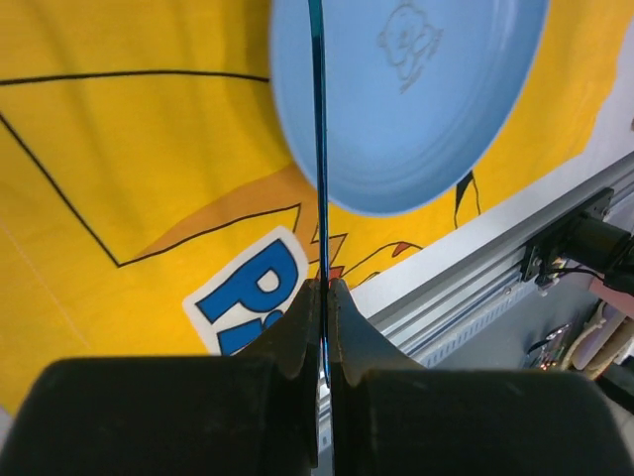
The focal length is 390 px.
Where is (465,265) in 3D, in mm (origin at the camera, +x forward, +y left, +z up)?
(415, -154, -29)

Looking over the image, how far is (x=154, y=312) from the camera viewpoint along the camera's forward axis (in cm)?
21.4

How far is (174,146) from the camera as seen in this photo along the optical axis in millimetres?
177

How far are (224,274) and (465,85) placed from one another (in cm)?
20.4

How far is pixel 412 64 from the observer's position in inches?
9.12

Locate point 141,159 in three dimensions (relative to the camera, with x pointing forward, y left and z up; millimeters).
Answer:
(171, 80, 35)

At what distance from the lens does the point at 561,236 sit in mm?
511

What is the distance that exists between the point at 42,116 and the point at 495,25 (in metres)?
0.260

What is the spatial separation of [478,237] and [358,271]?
0.169 metres

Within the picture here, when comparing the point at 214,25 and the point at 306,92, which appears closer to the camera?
the point at 214,25

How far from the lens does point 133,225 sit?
0.600ft

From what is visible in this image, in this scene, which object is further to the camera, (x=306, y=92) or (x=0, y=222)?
(x=306, y=92)

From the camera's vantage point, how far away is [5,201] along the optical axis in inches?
5.87

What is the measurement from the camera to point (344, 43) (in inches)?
7.79

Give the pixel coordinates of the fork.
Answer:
[319,149]

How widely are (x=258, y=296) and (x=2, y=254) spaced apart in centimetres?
13.5

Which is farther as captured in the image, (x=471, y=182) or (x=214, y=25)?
(x=471, y=182)

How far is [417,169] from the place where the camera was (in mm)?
270
